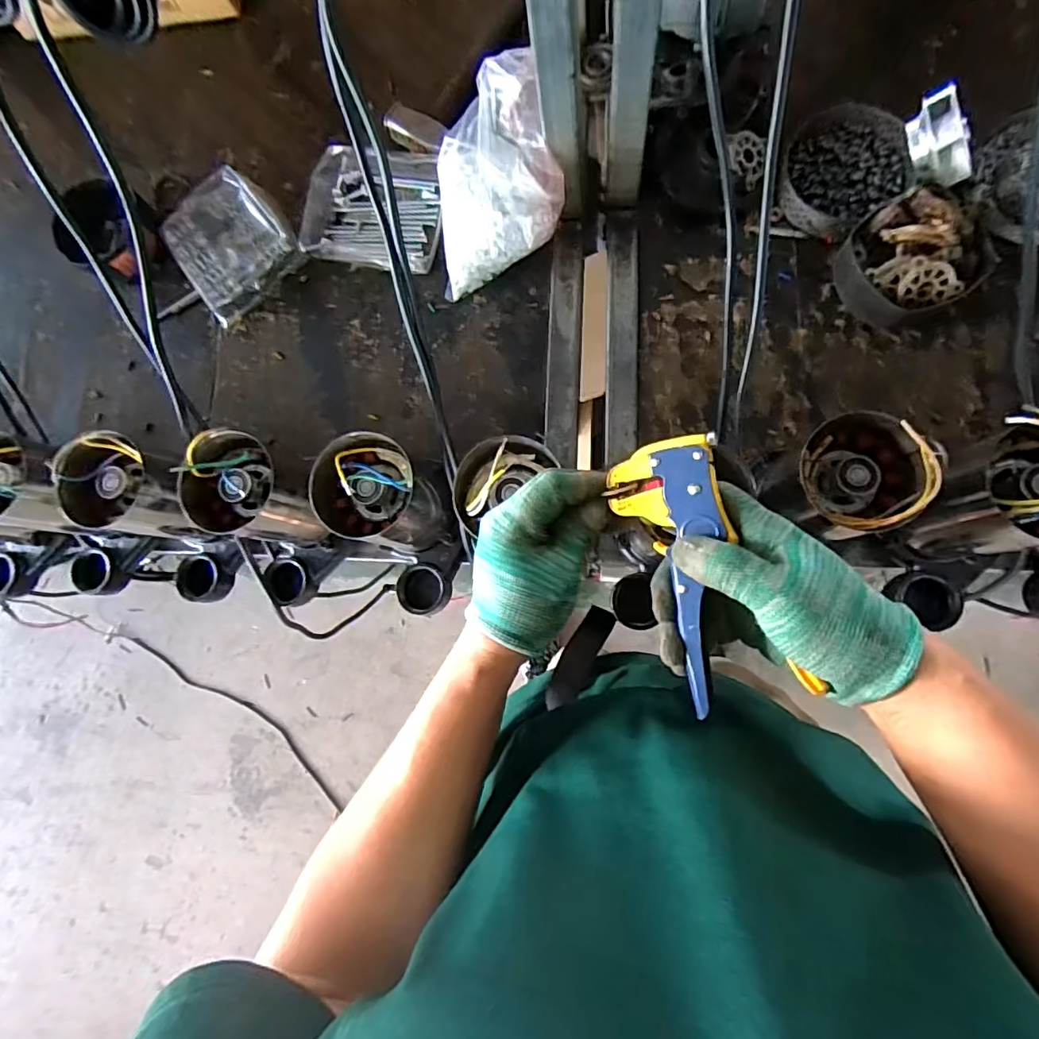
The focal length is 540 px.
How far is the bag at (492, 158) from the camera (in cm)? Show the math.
Endpoints: (487, 57), (505, 271)
Real span ~ 23.2 cm
Span in the image = sqrt((505 - 487)**2 + (271 - 57)**2) = 215 px
Distance = focal length * real span / span in the image = 540 * 23.2 / 215 = 58.3 cm
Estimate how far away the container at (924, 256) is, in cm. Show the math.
Endpoints: (840, 301), (979, 213)
Real span ~ 16.5 cm
Span in the image = sqrt((979 - 840)**2 + (301 - 213)**2) = 165 px
Distance = focal length * real span / span in the image = 540 * 16.5 / 165 = 54.0 cm
